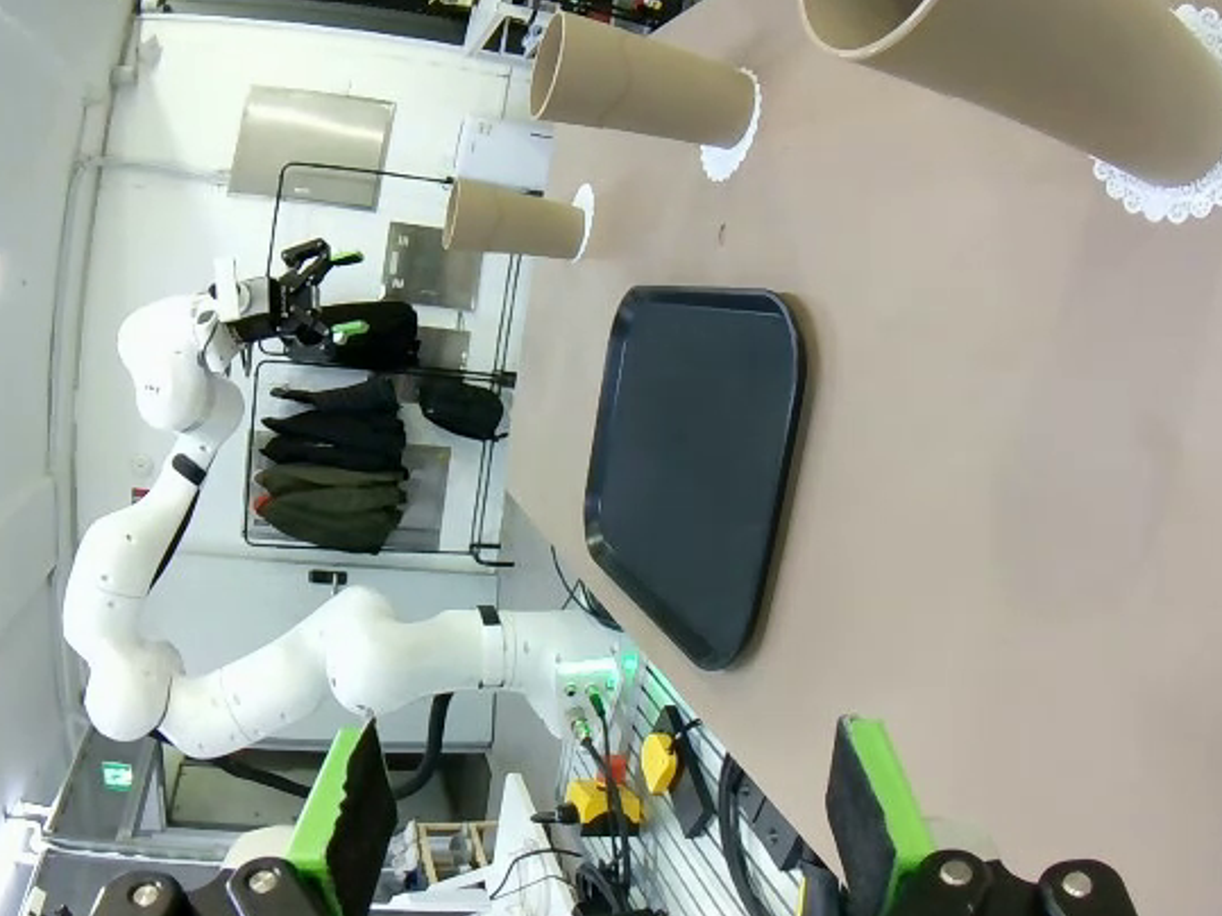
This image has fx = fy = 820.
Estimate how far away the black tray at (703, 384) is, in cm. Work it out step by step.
Physical size: about 26.6 cm
Edges: (662, 628), (719, 288)
Apparent size = sqrt((719 - 662)^2 + (628 - 288)^2) = 345 px
Depth = focal length * physical size / apparent size = 820 * 26.6 / 345 = 63.2 cm
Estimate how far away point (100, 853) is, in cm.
339.0
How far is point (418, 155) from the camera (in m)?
3.983
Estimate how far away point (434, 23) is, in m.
3.845
